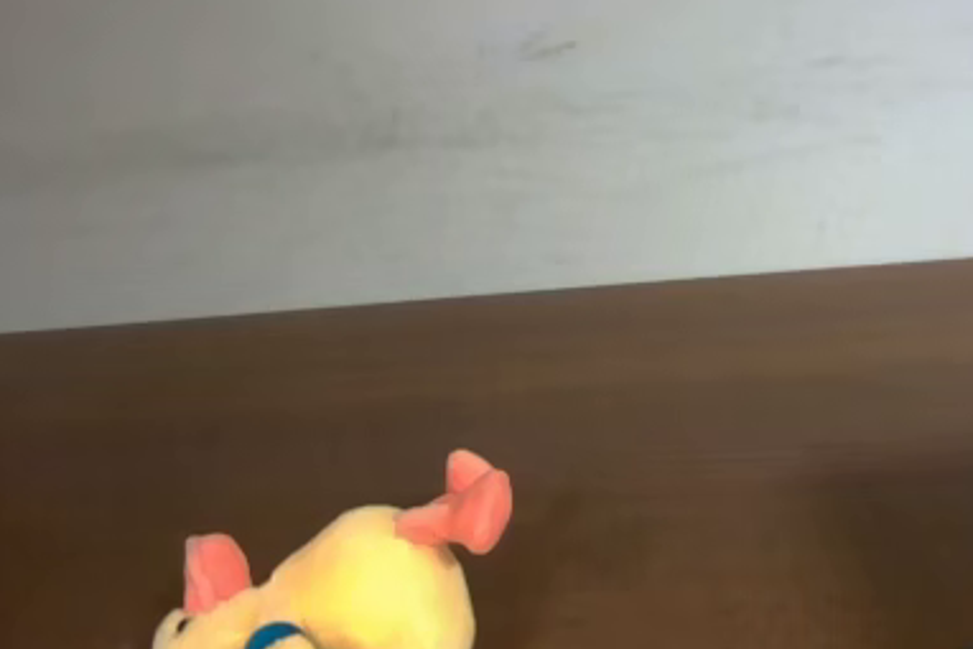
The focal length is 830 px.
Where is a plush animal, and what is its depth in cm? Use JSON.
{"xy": [355, 627], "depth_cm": 28.3}
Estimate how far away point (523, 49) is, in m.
0.541
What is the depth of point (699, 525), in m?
0.376
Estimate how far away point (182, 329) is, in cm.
63.3
